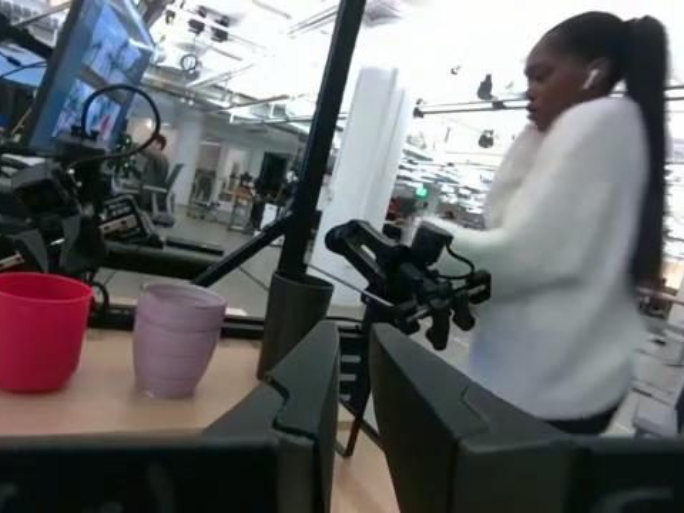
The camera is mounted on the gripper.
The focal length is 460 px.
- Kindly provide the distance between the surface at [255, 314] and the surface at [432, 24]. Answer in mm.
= 4096
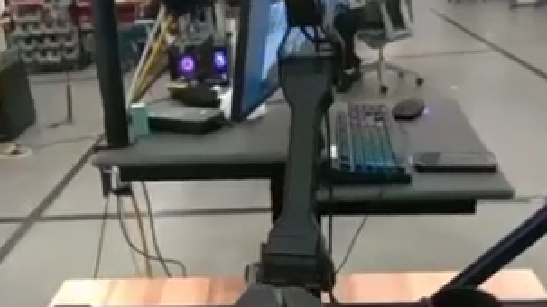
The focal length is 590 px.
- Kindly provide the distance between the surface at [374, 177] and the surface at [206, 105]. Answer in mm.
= 449
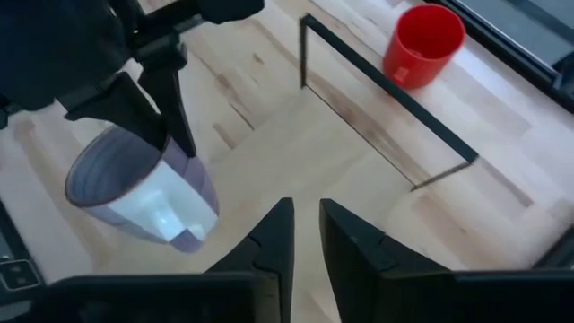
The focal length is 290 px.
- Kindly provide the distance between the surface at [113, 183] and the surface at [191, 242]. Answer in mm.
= 82
